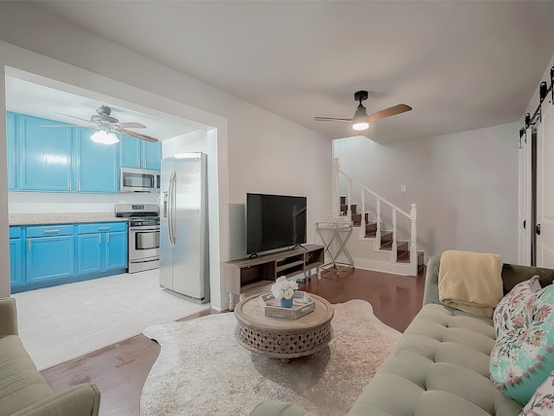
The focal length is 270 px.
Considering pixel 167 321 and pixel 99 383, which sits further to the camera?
pixel 167 321

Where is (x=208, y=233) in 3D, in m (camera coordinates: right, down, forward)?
(-0.84, 0.31, 3.28)

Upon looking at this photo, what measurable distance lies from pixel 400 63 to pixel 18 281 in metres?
5.08

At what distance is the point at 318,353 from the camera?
2138mm

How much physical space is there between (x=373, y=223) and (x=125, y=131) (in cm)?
468

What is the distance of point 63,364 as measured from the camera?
1959 millimetres

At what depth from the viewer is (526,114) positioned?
359 cm

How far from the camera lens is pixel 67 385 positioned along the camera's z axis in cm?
174

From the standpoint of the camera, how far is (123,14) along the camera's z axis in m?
1.78

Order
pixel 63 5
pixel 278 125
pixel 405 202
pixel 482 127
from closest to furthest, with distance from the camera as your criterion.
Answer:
1. pixel 63 5
2. pixel 278 125
3. pixel 482 127
4. pixel 405 202

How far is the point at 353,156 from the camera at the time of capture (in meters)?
6.22

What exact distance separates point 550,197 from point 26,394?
3.25m

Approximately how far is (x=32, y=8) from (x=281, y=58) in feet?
5.80

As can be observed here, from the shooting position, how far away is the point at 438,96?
3.28 meters

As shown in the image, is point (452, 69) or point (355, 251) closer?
point (452, 69)

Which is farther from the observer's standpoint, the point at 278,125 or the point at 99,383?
the point at 278,125

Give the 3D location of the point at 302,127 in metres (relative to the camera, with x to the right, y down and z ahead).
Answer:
(0.41, -1.32, 4.44)

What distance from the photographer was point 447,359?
1.27 meters

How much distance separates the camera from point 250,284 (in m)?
3.09

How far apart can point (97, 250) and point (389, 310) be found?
4.26 meters

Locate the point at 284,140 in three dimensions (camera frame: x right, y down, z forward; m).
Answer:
(0.11, -1.00, 4.05)

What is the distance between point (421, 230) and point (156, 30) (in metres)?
5.43

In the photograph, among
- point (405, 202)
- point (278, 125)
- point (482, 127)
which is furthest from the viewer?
point (405, 202)
